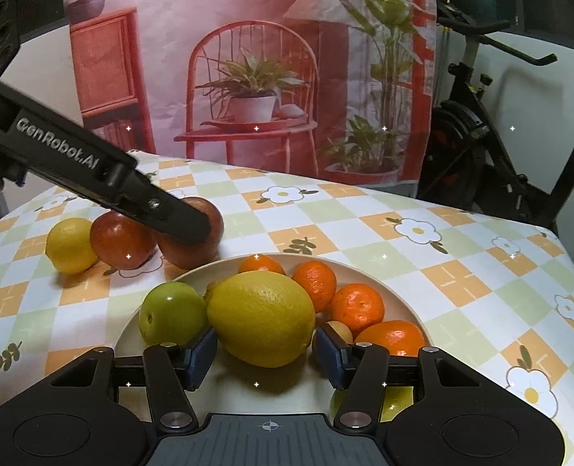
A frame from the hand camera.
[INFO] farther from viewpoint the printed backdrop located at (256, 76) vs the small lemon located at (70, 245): the printed backdrop
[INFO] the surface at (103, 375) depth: 64 mm
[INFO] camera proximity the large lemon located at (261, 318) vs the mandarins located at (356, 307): the large lemon
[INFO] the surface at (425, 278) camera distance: 256 mm
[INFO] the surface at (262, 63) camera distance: 820 mm
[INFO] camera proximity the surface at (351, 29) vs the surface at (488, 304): the surface at (488, 304)
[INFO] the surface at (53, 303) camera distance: 219 mm
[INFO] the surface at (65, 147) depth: 78 mm
